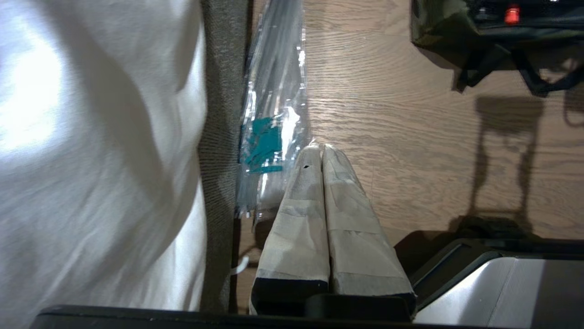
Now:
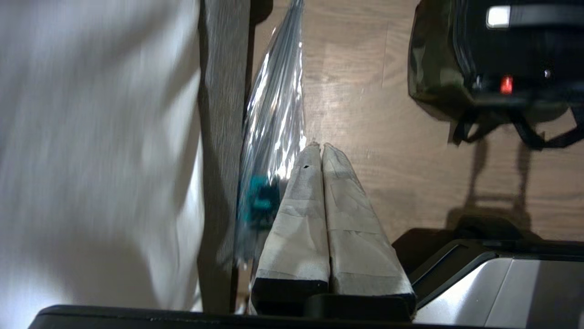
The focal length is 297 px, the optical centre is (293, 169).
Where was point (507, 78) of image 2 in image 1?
[513, 8]
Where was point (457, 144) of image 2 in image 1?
[461, 91]
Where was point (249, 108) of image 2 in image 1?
[250, 55]
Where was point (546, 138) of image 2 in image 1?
[551, 81]
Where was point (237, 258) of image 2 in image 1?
[241, 204]
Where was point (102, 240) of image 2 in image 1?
[104, 51]
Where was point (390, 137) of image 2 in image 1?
[393, 85]
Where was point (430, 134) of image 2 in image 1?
[433, 82]
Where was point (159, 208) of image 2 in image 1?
[162, 66]
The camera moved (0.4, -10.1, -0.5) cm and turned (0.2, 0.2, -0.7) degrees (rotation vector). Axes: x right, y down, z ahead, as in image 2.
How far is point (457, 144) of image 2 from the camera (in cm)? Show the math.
Match in image 1: (461, 91)
Lens distortion: small
Without the rotation = (461, 91) rotated by (-0.2, -0.2, 0.7) degrees = (460, 94)
Parallax in y = 94 - 144 = -50 px
Pixels from centre = 94 - 169 = -75 px
Depth = (focal length * move down - pixels from centre * move ahead) / parallax = (297 * (-10.1) - (-75) * (-0.5)) / (-50) = (-2999.7 - 37.5) / (-50) = -3037.2 / (-50) = 60.7 cm
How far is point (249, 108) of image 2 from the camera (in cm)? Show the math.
Match in image 1: (250, 55)
Lens distortion: small
Without the rotation = (250, 55) rotated by (-0.2, -0.2, 0.7) degrees = (250, 56)
Parallax in y = 56 - 108 = -52 px
Pixels from centre = 56 - 169 = -113 px
Depth = (focal length * move down - pixels from centre * move ahead) / parallax = (297 * (-10.1) - (-113) * (-0.5)) / (-52) = (-2999.7 - 56.5) / (-52) = -3056.2 / (-52) = 58.8 cm
